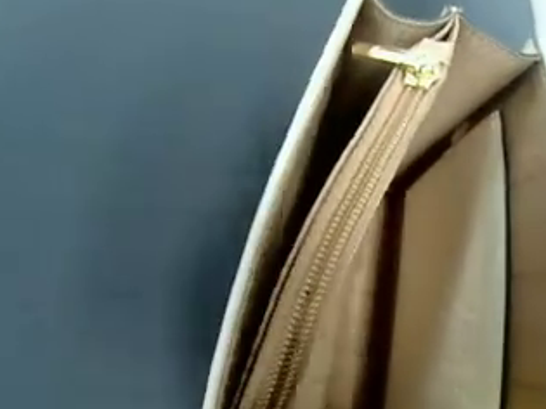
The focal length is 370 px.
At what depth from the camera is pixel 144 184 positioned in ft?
0.562

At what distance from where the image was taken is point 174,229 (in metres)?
0.171

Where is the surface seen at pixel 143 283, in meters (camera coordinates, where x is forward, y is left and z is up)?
(0.161, 0.062, -0.032)

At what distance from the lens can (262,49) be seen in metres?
0.205

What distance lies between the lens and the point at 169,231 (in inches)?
6.68

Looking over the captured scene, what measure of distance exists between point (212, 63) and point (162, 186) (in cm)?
7.3

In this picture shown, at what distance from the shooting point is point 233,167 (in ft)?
0.609

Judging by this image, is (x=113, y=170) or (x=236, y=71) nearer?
(x=113, y=170)

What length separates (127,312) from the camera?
0.511 ft

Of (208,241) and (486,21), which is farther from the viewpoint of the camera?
(486,21)

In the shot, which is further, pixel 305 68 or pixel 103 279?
pixel 305 68

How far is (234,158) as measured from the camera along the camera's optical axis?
18.7 cm

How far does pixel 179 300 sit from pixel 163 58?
0.126m

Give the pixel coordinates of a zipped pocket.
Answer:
(328, 274)

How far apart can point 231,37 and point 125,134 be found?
0.264ft

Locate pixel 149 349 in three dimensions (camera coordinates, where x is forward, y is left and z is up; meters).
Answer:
(0.154, 0.060, -0.061)

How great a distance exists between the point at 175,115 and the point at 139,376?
4.89 inches

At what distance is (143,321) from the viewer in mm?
156
